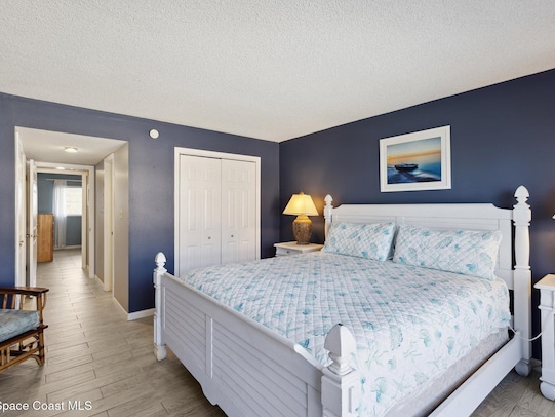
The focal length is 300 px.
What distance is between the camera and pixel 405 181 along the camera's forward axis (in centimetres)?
326

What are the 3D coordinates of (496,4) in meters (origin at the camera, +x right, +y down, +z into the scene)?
(1.17, -1.09, 1.57)

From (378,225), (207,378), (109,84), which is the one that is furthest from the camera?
(378,225)

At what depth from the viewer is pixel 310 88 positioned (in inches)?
107

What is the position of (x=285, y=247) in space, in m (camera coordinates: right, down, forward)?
(0.12, 0.53, 4.09)

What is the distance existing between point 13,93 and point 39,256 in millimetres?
5954

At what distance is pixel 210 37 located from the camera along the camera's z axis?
188 centimetres

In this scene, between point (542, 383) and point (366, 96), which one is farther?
point (366, 96)

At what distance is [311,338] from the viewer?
1301 mm

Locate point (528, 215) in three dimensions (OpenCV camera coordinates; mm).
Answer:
(1996, 52, 2340)

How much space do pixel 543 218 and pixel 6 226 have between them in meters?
4.68

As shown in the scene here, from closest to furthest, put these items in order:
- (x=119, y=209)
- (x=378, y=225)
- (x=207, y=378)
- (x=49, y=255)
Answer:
(x=207, y=378)
(x=378, y=225)
(x=119, y=209)
(x=49, y=255)

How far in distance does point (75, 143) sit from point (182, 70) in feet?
6.91

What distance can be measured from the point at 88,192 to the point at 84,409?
189 inches

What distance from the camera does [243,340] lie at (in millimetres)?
1509

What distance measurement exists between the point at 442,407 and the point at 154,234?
333 centimetres

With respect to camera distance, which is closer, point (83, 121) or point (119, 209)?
point (83, 121)

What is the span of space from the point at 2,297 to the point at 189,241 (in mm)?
1878

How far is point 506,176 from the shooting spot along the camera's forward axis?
2564mm

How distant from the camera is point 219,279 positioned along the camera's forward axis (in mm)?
2216

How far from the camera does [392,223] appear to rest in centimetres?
312

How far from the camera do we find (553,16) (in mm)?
1660

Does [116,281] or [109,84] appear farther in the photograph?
[116,281]
